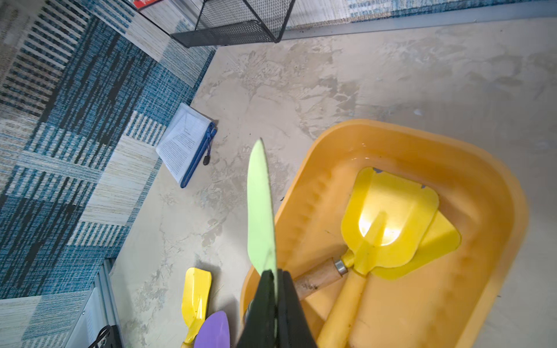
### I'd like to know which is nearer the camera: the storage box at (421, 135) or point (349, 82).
Pretty sure it's the storage box at (421, 135).

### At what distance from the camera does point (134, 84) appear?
Around 53 cm.

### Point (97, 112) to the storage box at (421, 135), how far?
Best guess: 68 cm.

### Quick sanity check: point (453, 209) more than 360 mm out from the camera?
no

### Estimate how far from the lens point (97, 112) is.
Point (97, 112) sits about 50 cm away.

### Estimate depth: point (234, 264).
Roughly 33 cm.

